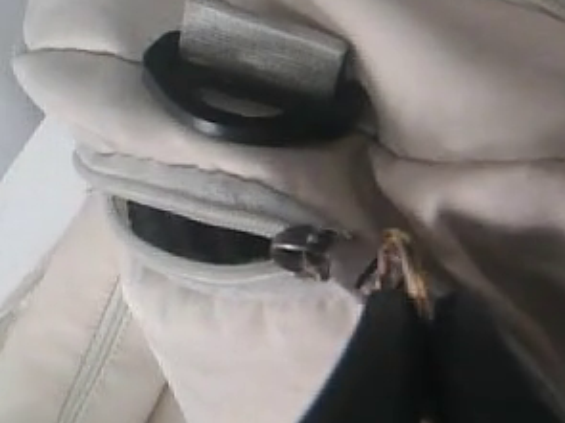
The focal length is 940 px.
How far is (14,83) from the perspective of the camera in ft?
2.33

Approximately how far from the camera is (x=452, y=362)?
0.10m

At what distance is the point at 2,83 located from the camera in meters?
0.71

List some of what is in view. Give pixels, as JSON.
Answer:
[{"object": "grey zipper slider", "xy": [303, 249]}, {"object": "small brown pull tag", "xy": [397, 261]}]

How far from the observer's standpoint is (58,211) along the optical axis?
0.60 metres

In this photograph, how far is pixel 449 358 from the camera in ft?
0.32
